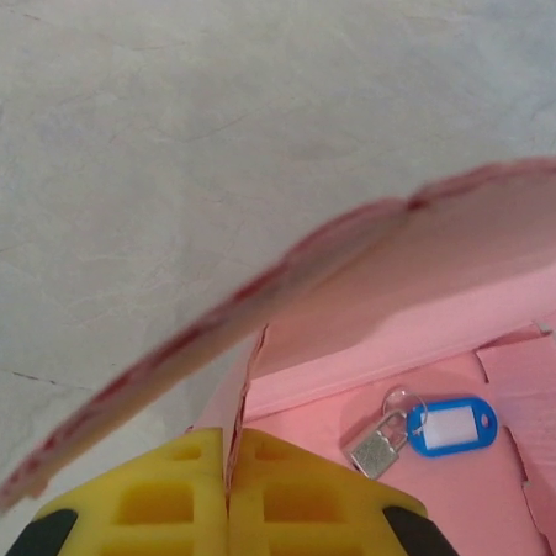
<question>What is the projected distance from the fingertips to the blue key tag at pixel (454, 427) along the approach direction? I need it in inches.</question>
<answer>~3.7 inches</answer>
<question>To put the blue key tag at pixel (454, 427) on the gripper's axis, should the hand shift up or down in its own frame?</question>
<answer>down</answer>
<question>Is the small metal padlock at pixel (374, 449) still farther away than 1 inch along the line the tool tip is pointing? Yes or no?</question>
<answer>yes</answer>
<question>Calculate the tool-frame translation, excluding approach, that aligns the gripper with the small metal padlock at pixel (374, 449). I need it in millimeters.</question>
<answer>right 63 millimeters, then down 84 millimeters</answer>
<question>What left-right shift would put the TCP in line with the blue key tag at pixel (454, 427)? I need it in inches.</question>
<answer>right 4.0 inches</answer>
